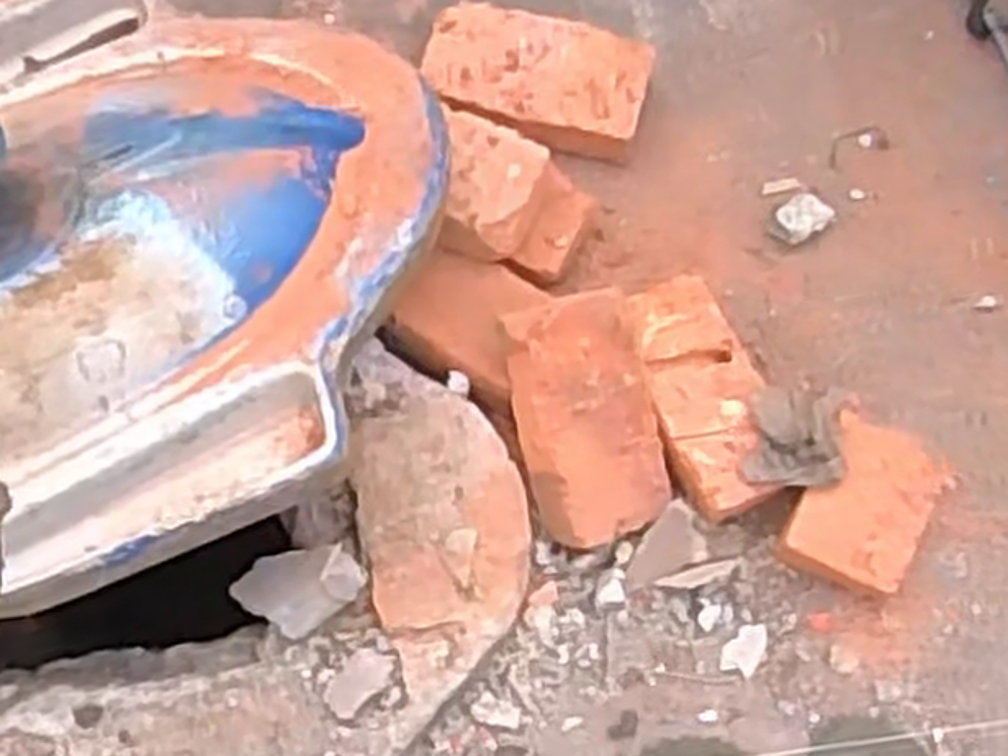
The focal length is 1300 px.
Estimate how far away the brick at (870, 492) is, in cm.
86.9
